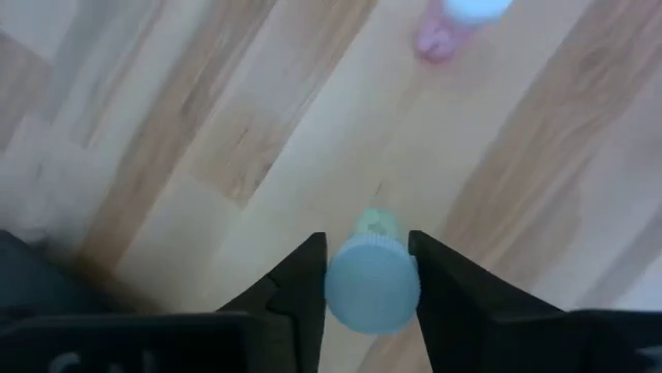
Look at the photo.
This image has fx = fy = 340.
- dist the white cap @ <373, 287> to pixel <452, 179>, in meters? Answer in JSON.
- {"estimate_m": 0.105}
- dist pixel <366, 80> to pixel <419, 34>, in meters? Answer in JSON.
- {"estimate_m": 0.034}
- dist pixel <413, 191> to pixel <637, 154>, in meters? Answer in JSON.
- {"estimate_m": 0.114}
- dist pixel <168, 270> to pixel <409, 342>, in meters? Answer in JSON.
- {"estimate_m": 0.141}
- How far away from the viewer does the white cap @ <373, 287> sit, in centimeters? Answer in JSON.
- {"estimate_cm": 8.8}
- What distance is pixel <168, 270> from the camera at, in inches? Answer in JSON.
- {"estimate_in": 7.4}
